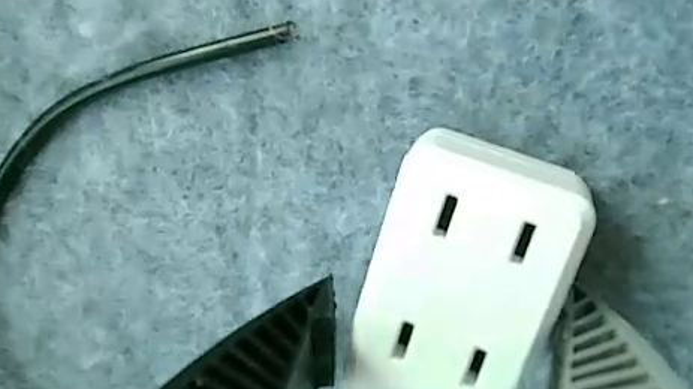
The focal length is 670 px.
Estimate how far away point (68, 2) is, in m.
0.124
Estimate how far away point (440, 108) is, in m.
0.113
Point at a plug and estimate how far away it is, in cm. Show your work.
Pixel: (488, 225)
Opposite edges: (366, 273), (548, 334)
Span in pixels = sqrt((548 - 366)^2 + (334 - 273)^2) = 192 px
Physical span ≈ 3.0 cm
Distance = focal length * physical span / span in pixels = 670 * 3.0 / 192 = 10.5 cm
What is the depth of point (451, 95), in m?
0.112
